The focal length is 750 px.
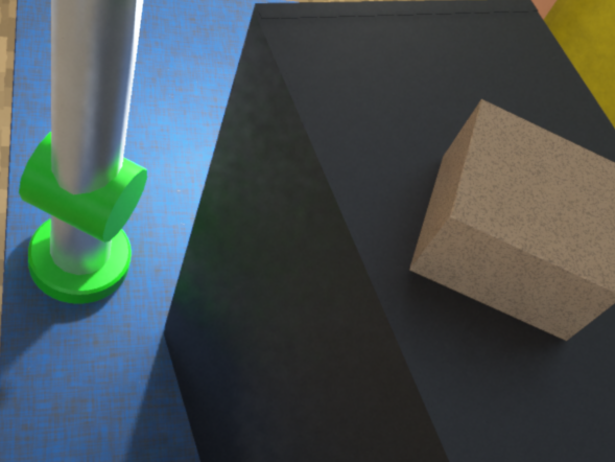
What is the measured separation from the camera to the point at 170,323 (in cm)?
102.5

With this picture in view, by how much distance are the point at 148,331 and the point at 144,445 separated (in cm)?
15.9

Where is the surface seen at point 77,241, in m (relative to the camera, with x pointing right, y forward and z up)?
(-0.291, 0.981, -0.014)

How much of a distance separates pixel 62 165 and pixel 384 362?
20.38 inches

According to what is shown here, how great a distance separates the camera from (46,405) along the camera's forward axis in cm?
98.2

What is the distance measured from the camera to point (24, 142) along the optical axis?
1.182 meters

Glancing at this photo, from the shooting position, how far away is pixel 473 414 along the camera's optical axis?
456 millimetres

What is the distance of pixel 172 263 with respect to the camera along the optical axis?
44.79 inches

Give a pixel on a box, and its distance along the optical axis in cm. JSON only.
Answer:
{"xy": [527, 223], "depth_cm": 46.2}

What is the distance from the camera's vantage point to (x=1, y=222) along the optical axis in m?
2.034

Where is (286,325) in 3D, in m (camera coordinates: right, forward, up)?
(-0.017, 0.638, -0.079)

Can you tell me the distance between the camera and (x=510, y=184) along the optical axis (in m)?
0.476

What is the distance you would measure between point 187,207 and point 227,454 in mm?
448

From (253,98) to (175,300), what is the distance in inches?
16.60

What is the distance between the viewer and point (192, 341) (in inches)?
36.76
